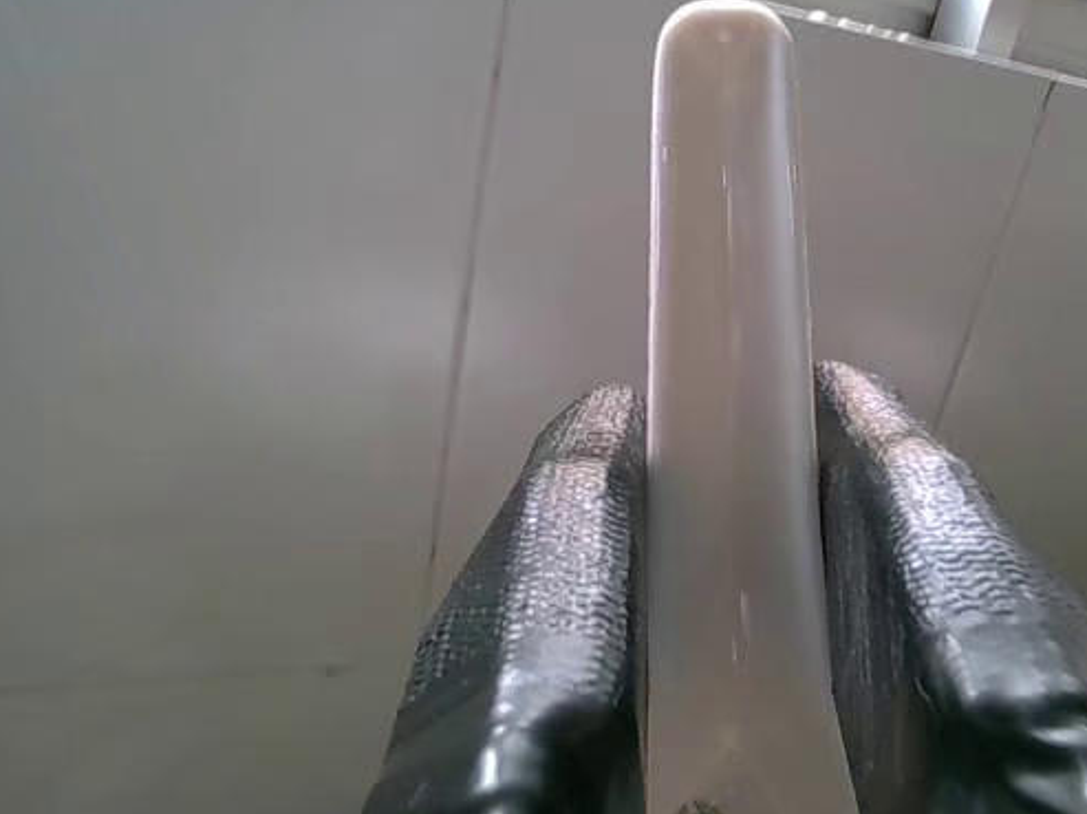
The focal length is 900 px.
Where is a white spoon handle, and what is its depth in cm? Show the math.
Pixel: (724, 426)
Edges: (646, 456), (815, 441)
Size in pixels = √((815 - 646)² + (456 - 441)²) = 170 px
Real size ≈ 1.7 cm
Distance = focal length · real size / size in pixels = 900 · 1.7 / 170 = 9.0 cm
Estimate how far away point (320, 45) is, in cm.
23.4
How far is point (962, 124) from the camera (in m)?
0.316
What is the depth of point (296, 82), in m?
0.236
